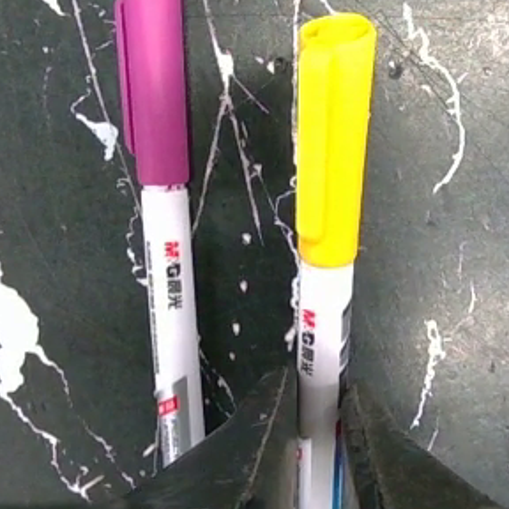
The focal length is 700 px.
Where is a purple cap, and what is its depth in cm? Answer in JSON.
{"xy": [149, 4], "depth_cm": 13.6}
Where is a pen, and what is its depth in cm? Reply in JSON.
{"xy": [336, 43], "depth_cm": 10.1}
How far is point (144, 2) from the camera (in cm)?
13.6
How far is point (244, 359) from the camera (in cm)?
16.6
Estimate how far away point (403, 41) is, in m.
0.148
